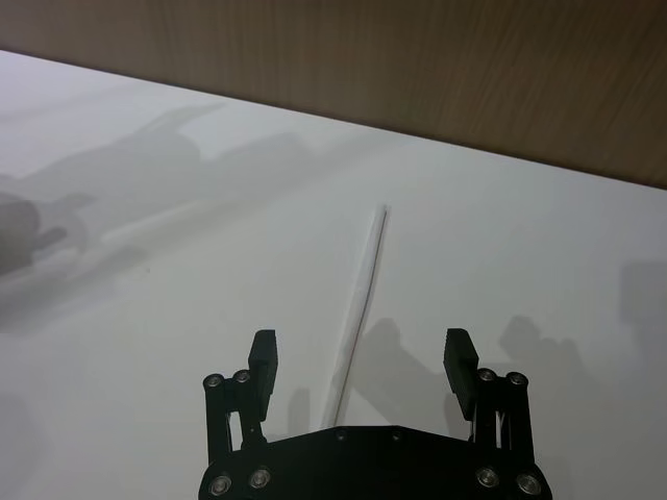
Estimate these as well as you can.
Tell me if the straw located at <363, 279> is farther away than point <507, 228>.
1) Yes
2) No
2
